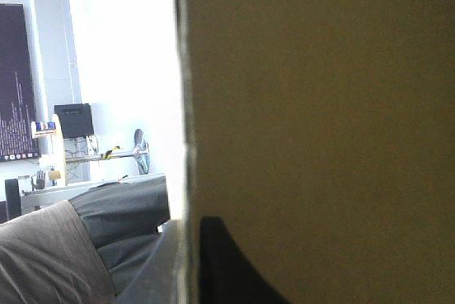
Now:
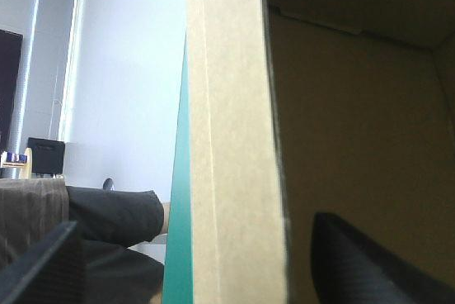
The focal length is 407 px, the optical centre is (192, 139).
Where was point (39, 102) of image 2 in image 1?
[56, 69]
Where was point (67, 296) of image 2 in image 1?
on the gripper
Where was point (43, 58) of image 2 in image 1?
[48, 23]
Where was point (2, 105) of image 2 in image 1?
[21, 79]
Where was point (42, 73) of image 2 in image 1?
[51, 40]
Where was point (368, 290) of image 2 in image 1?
on the gripper
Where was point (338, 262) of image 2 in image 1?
on the gripper
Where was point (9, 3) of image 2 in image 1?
out of view
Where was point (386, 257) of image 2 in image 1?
on the gripper
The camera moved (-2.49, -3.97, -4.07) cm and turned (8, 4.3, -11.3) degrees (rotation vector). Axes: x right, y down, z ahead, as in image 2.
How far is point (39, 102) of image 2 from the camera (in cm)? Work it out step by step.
Same point in image 1: (56, 69)
Lens distortion: small
With the camera's turn undone = (56, 69) rotated by (-8, -4.3, 11.3) degrees = (35, 97)
Disparity in y = 97 - 102 = -5 px, too small to triangulate
Estimated depth ≈ 374.6 cm
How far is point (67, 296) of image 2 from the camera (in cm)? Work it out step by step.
Same point in image 1: it moves with the camera, so can't triangulate
Estimated depth ≈ 10.5 cm
